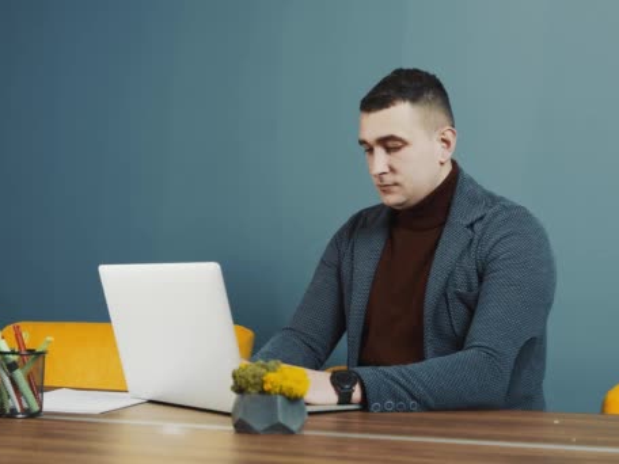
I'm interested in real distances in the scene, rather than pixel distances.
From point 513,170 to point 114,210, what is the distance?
1332mm

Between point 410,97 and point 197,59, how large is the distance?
1.04 metres

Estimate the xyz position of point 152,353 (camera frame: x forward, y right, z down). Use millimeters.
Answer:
(1881, -298, 231)

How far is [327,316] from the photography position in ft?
8.34

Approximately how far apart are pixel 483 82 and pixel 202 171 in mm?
941

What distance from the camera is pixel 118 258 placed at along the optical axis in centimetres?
330

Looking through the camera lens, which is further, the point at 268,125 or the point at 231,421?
the point at 268,125

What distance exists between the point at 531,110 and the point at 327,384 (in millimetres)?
1288

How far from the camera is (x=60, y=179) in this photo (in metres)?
3.40

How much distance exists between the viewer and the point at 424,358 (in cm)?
237

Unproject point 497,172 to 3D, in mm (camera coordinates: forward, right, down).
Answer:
(2846, 535, -168)

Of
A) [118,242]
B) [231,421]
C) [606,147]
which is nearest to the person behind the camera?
[231,421]

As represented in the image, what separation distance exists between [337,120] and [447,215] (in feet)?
2.21

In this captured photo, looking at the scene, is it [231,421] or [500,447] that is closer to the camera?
[500,447]

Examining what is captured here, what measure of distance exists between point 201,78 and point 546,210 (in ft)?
3.88

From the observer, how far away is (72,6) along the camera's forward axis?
3403 mm

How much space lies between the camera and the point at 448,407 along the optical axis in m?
1.92

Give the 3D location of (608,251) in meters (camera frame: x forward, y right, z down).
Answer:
(2.74, 0.82, 0.05)

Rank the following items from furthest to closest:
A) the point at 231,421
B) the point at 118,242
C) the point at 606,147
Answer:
the point at 118,242, the point at 606,147, the point at 231,421

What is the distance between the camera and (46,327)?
2871 millimetres

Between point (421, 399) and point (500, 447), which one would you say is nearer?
point (500, 447)

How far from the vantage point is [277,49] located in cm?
312

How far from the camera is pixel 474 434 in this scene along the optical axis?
156 cm
